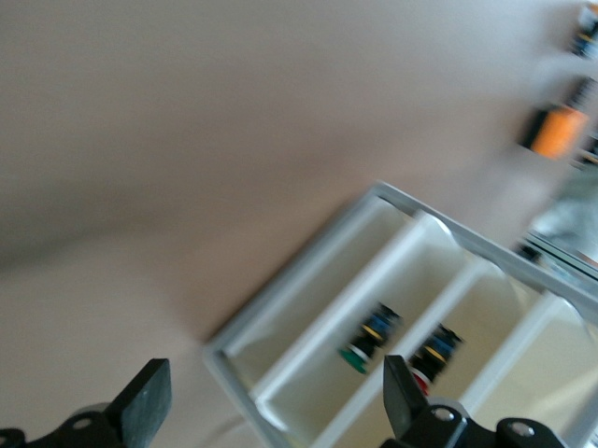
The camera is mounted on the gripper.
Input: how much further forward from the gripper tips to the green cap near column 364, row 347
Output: I'd say 8.9 inches.
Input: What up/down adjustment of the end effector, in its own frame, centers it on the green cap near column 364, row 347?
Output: It's 3.5 inches down.
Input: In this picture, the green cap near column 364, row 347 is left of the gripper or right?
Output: Right, that's it.
